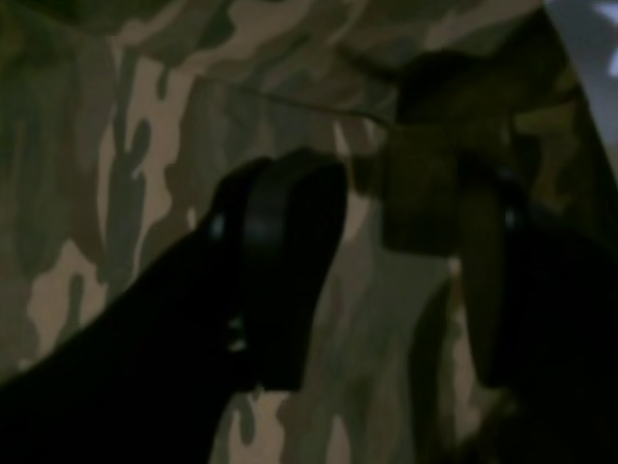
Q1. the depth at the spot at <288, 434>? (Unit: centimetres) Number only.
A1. 22.0

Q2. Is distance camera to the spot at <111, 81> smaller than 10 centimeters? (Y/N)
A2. N.

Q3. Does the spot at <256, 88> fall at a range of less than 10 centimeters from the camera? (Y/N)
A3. N.

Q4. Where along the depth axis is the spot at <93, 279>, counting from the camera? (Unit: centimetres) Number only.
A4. 23.5

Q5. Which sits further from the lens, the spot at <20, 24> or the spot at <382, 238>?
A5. spot at <20, 24>

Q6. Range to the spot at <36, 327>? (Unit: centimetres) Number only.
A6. 24.5

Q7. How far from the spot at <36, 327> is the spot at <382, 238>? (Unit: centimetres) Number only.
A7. 15.1

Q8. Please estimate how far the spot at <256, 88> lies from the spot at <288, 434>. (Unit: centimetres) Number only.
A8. 13.4

